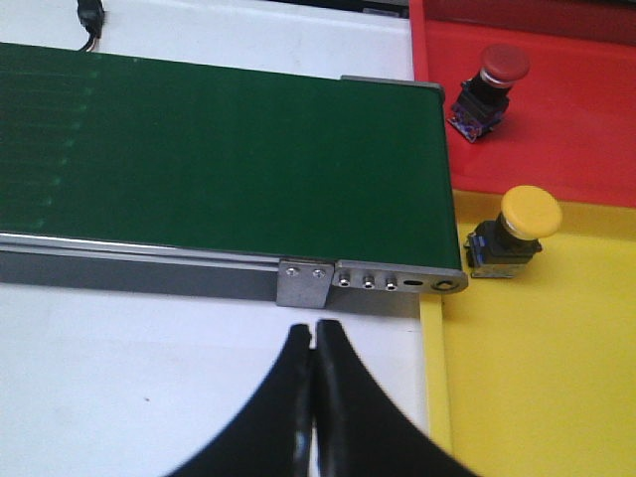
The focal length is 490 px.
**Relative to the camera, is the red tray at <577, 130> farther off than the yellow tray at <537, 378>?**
yes

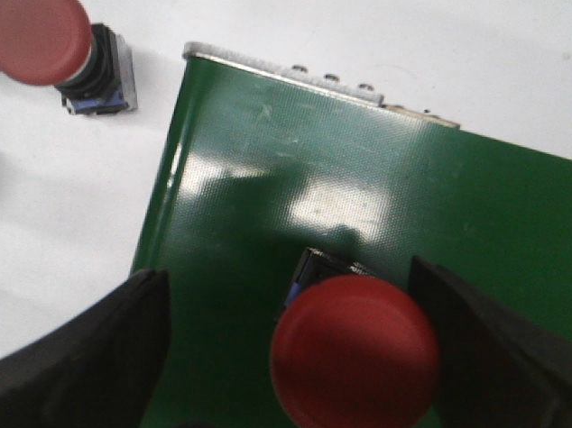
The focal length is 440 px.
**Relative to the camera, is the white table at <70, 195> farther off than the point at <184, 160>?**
yes

